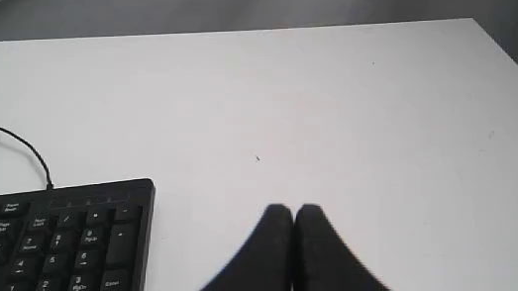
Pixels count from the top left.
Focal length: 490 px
[request] From the wrist camera view, how far is the keyboard located at [60, 254] from the fingertips?
[reply] 23.1cm in a straight line.
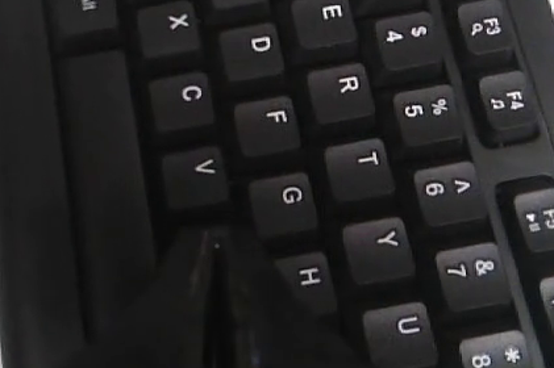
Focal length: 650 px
[request] From the wrist camera view, how far is the keyboard located at [292, 38] from the fingertips?
[reply] 7.3cm in a straight line.
